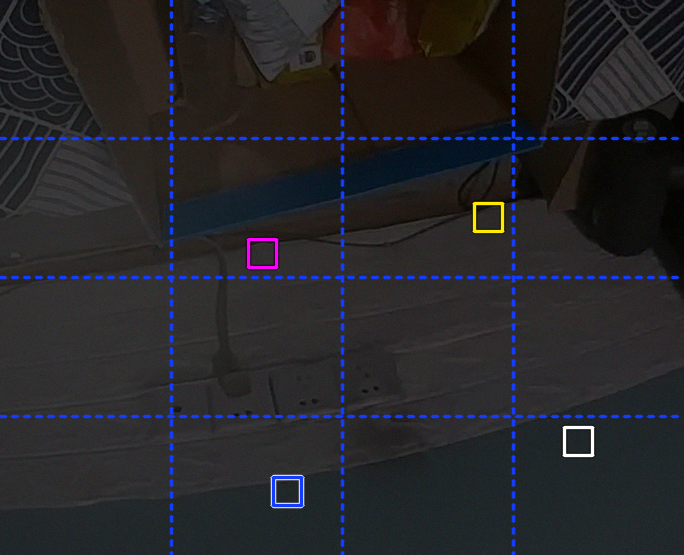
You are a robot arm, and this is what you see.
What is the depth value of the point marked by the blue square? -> 31.1 inches
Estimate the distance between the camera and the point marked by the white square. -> 32.8 inches
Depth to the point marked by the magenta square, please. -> 40.1 inches
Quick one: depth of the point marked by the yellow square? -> 42.4 inches
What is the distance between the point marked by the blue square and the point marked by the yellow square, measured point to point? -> 21.9 inches
